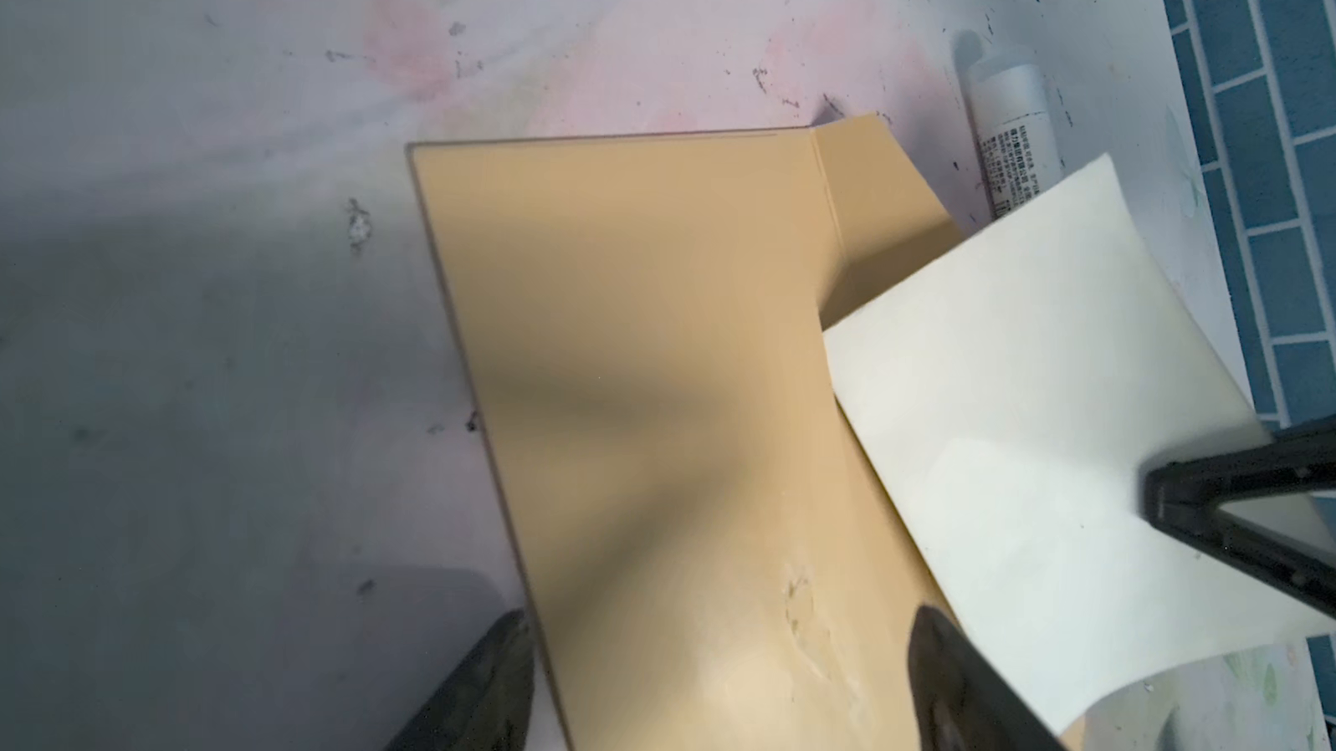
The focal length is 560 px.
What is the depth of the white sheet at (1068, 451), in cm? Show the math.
Actual size: about 13.1 cm
Edges: (953, 250), (1189, 661)
Apparent size = sqrt((1189 - 953)^2 + (661 - 250)^2) = 474 px
Distance = focal length * actual size / apparent size = 560 * 13.1 / 474 = 15.5 cm
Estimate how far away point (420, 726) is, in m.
0.07
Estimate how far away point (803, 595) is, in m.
0.14
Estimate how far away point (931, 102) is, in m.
0.22
